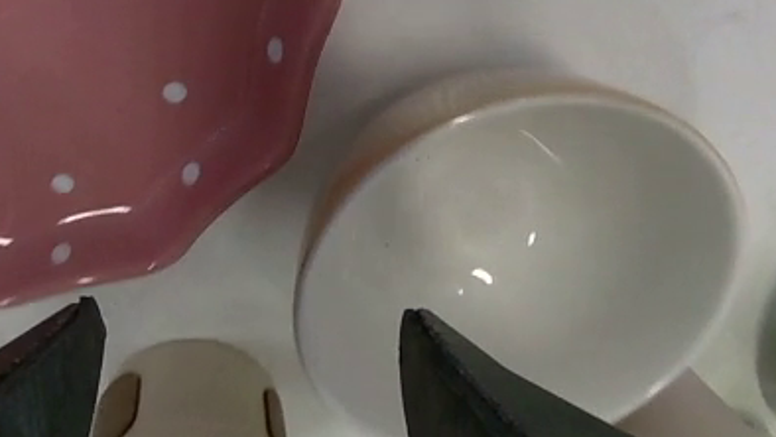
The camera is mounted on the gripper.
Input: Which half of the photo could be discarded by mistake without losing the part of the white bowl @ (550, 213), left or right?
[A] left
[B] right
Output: [A] left
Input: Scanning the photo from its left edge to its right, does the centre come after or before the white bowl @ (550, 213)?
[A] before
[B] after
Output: [A] before
